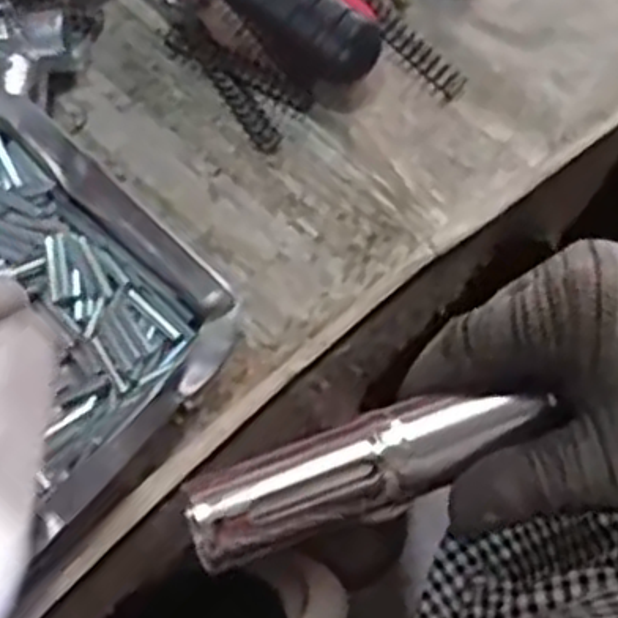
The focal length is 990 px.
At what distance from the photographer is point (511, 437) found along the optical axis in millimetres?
315

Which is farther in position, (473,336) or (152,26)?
(152,26)

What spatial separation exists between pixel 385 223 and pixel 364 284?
1.20 inches

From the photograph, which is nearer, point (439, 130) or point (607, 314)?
point (607, 314)

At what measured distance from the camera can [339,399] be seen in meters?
0.407

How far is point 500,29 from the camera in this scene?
0.450 metres

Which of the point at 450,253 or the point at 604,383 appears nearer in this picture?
the point at 604,383

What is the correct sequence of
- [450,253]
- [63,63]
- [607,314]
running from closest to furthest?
[607,314] < [450,253] < [63,63]

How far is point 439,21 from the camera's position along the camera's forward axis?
0.451 m

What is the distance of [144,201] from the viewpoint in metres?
0.442

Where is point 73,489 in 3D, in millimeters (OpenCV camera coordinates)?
(-86, 65, 372)

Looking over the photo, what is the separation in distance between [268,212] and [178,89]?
0.254 ft

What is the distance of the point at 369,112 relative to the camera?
0.440 metres

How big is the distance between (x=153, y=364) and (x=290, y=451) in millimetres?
116

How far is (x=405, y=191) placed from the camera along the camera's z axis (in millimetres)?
428

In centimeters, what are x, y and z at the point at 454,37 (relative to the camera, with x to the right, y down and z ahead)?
(6.7, -12.5, 44.7)

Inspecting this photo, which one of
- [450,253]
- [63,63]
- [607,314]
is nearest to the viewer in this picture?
[607,314]

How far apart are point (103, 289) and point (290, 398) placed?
0.090 m

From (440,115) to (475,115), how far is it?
0.62 inches

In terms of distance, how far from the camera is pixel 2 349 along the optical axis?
274 mm

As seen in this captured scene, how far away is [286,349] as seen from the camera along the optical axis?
1.348ft

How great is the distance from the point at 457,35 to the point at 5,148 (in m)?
0.208

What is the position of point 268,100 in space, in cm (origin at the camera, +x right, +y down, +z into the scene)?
(-1.8, -9.4, 44.5)
